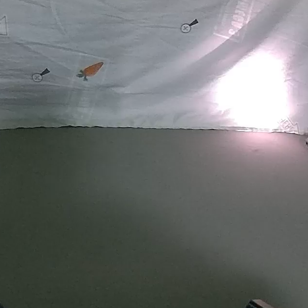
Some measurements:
line length the spot at pixel [119, 26] to the grey table at [125, 229]: 21.7 inches
nearest pick (the spot at pixel [110, 269], the grey table at [125, 229]): the spot at pixel [110, 269]
nearest pick (the spot at pixel [268, 86], the spot at pixel [178, 266]): the spot at pixel [178, 266]
depth reading for the spot at pixel [195, 63]: 38.5 inches
sensor-to-spot at pixel [119, 26] distance: 35.4 inches
more distant of the spot at pixel [188, 222] / the spot at pixel [266, 35]: the spot at pixel [266, 35]
